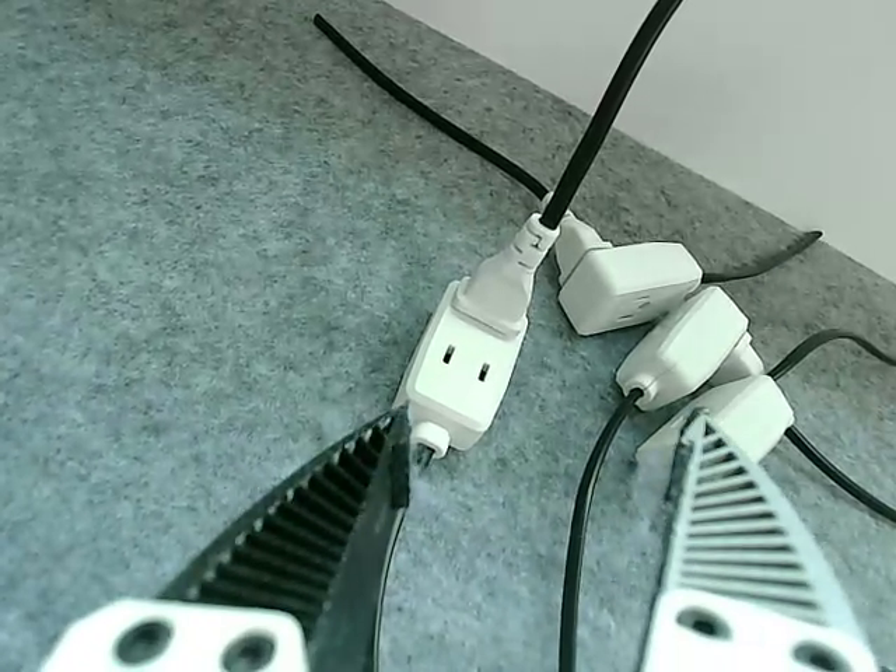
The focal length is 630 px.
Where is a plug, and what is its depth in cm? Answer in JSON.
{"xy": [686, 349], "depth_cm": 21.3}
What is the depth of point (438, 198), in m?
0.254
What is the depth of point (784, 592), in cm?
7.7
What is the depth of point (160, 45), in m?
0.246
